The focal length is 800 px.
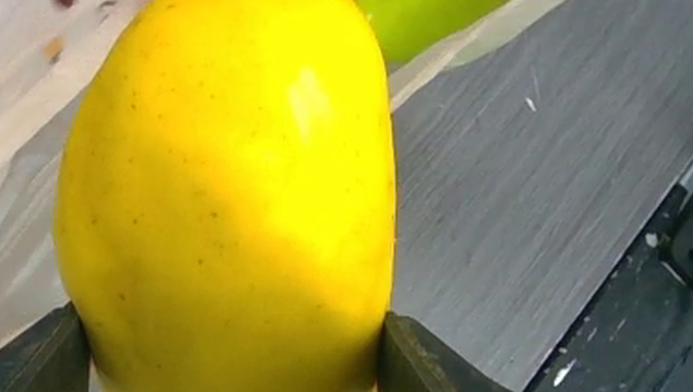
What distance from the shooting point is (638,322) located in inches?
18.27

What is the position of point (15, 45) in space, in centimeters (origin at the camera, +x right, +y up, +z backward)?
(-9.1, 4.1, -21.1)

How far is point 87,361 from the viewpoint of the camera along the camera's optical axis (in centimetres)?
13.7

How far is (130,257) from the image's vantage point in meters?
0.120

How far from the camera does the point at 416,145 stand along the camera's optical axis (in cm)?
42.7

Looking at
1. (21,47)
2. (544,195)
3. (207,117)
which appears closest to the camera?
(207,117)

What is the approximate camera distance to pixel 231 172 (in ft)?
0.381

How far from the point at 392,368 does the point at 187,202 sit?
41mm

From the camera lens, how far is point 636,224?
47.1cm

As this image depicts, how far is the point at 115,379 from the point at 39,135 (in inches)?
9.71

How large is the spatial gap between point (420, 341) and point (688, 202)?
40.4 centimetres

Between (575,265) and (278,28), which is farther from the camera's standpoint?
(575,265)

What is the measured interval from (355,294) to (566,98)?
35.9cm

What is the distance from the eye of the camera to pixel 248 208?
11.7cm

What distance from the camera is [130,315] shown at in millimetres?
125

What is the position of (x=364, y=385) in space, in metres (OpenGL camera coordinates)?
(0.003, -0.035, -0.146)

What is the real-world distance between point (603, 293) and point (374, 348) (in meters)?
0.347

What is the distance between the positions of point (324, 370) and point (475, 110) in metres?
0.324

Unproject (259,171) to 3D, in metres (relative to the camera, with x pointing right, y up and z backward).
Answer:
(-0.013, 0.004, -0.117)

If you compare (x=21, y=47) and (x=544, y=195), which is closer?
(x=21, y=47)

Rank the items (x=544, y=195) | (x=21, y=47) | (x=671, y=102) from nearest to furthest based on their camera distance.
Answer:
1. (x=21, y=47)
2. (x=544, y=195)
3. (x=671, y=102)

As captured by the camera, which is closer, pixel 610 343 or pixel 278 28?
pixel 278 28

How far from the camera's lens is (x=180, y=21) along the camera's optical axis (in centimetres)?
11.9
